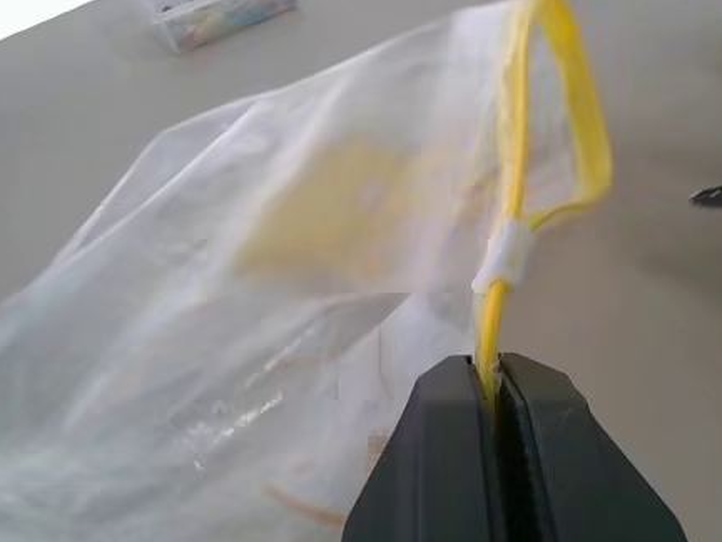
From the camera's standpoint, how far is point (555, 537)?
59mm

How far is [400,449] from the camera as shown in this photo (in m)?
0.07

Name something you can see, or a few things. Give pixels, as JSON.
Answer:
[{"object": "clear plastic bag", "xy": [273, 303]}]

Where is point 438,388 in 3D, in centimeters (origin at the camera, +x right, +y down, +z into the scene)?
(1.0, 1.4, 8.0)

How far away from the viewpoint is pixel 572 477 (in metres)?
0.06

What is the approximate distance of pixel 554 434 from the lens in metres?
0.07

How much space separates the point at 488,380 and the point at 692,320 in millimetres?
112

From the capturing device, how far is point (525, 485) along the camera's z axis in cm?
6.7

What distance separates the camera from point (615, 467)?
0.07 m

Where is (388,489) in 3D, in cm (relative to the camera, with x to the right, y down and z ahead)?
(0.3, 2.3, 6.7)

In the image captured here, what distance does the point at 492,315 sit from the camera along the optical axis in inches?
3.88

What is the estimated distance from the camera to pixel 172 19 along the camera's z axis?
45.6 cm
